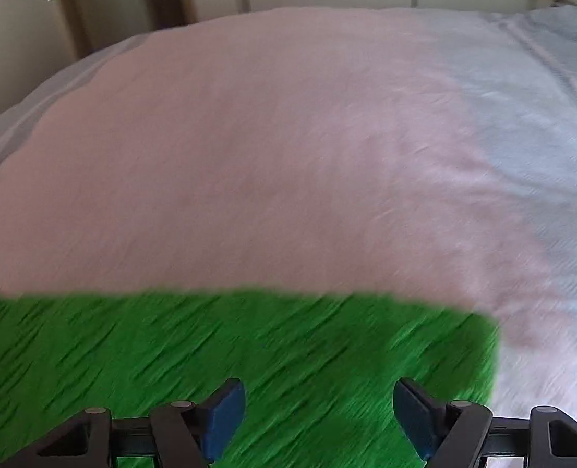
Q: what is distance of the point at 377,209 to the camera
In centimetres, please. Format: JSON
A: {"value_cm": 35.6}
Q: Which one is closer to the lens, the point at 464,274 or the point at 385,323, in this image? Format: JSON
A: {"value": "point at 385,323"}
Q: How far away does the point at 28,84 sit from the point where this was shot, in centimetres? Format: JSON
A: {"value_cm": 176.6}
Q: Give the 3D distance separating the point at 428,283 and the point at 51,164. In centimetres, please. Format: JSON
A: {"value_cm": 60.9}
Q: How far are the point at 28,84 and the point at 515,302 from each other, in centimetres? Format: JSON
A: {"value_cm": 246.1}
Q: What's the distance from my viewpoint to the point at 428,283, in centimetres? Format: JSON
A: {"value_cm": 27.6}
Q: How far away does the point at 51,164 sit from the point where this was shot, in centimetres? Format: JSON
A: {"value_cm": 56.9}
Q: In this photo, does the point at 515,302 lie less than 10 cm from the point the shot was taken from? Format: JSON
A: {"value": false}
